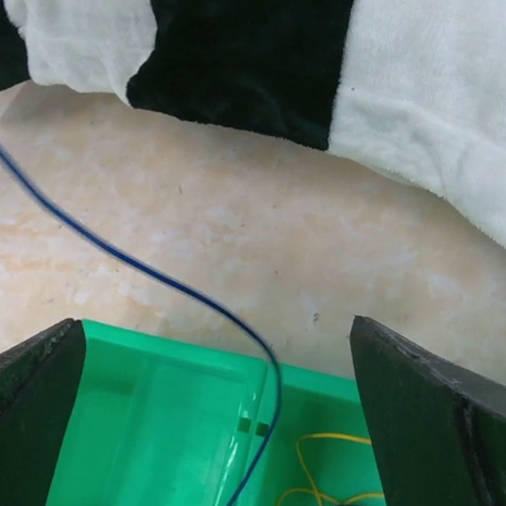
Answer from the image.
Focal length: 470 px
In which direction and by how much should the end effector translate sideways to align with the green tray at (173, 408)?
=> left by 3.6 centimetres
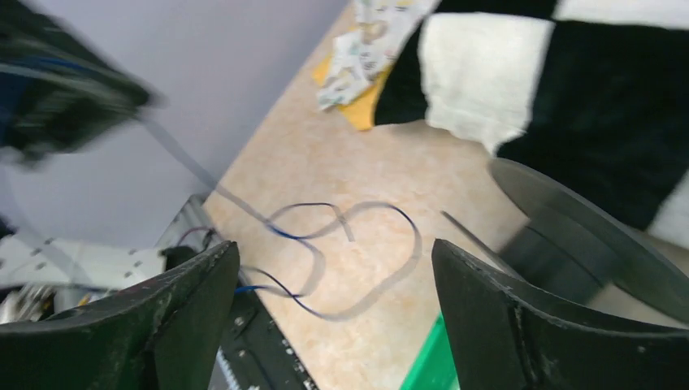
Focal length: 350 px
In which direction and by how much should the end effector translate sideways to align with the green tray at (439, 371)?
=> right by 10.6 centimetres
